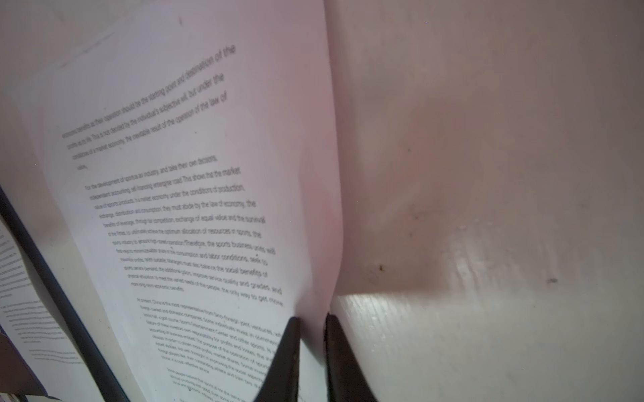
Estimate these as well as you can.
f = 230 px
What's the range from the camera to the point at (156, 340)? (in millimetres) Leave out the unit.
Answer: 176
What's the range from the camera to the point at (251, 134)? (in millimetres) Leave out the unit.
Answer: 93
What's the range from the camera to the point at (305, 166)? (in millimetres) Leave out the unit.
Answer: 91
